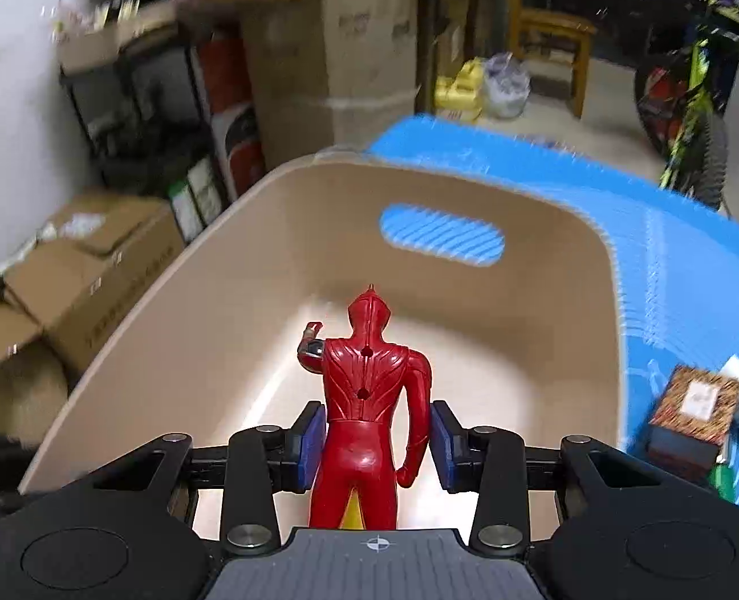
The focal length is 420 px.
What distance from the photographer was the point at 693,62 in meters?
0.82

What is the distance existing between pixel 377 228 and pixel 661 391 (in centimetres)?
24.0

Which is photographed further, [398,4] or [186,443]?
[398,4]

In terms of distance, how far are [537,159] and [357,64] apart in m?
0.56

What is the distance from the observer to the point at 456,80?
1.29m

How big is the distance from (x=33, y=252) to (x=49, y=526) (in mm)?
958

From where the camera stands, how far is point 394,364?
139mm

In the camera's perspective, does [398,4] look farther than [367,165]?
Yes

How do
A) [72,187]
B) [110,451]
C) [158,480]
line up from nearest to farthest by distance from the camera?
1. [158,480]
2. [110,451]
3. [72,187]

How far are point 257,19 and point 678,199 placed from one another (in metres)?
0.86

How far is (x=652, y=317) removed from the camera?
30.5cm

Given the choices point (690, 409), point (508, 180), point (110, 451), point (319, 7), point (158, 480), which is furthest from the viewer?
point (319, 7)

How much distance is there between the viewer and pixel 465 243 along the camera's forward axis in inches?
14.60

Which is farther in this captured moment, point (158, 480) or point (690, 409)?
point (690, 409)

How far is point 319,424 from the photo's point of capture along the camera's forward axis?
12.1 cm

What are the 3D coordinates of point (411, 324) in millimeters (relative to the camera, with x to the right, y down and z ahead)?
(30, 18, 309)

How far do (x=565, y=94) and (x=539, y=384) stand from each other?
2.08 meters

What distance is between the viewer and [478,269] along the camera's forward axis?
0.874 feet

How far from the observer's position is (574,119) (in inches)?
62.62

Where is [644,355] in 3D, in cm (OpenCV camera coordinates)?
(21.2, 4.1, 28.0)

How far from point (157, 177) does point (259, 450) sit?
0.96 metres

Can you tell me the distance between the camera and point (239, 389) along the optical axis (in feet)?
0.86

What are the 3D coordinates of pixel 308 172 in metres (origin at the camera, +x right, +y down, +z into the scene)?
(-0.038, -0.079, 0.254)
